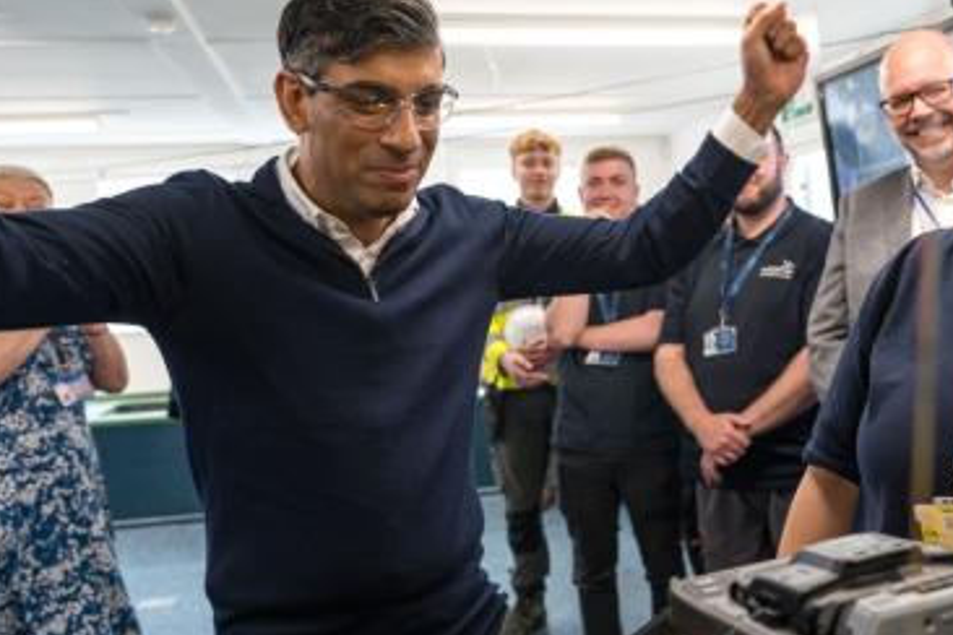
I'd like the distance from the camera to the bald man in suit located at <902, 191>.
Around 187.2 cm.

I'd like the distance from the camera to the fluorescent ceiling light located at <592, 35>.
Around 433.9 cm.

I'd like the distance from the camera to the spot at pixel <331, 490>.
Around 110.4 cm.

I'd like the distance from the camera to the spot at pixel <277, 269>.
Around 112.4 cm.

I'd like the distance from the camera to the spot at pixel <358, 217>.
Around 118.2 cm.

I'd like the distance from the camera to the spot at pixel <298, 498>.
Around 110.0 cm.

